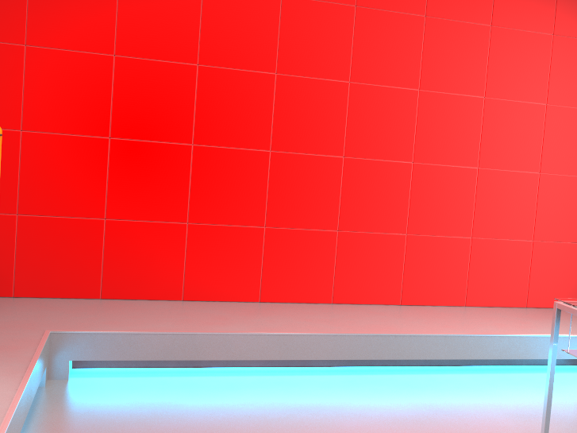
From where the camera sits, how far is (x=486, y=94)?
16.0 ft

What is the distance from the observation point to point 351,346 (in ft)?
13.1

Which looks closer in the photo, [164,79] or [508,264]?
[164,79]

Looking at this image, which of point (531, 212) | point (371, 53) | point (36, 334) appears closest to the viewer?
point (36, 334)

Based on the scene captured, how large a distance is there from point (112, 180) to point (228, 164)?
723mm

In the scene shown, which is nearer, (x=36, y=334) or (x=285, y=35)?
(x=36, y=334)

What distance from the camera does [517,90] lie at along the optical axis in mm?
4933

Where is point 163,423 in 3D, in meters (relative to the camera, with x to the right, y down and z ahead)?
(-0.55, 0.92, 3.18)

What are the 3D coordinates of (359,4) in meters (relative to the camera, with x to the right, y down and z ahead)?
(0.47, -1.40, 4.63)

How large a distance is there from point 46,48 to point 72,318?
5.26 feet

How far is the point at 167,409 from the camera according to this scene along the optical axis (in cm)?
335

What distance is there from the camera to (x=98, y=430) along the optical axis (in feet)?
10.1

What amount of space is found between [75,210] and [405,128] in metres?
2.21

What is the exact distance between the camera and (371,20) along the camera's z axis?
4.66 m

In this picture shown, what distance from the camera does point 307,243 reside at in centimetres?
471

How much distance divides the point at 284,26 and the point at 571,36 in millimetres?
2131

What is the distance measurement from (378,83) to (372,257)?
1.19 metres

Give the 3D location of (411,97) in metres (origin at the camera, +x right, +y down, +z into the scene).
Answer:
(0.84, -0.82, 4.77)

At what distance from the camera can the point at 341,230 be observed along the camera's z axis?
4755mm

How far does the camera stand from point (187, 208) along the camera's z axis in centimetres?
453

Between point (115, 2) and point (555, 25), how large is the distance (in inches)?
119

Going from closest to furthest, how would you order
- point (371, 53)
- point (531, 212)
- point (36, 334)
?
point (36, 334)
point (371, 53)
point (531, 212)
